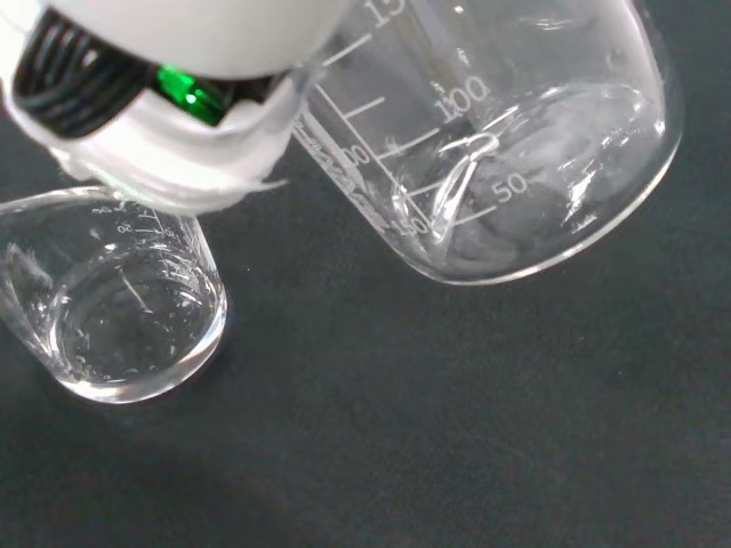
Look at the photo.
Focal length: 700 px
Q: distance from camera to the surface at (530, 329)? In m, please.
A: 0.244 m
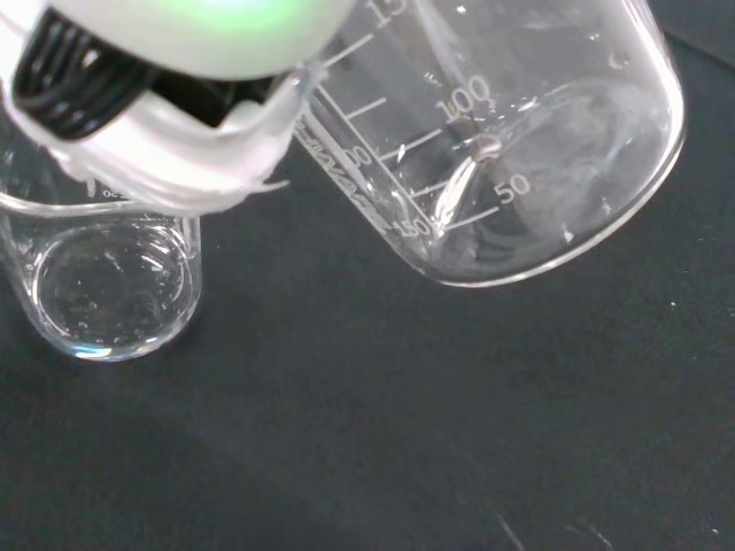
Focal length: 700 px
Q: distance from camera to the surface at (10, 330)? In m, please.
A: 0.258 m
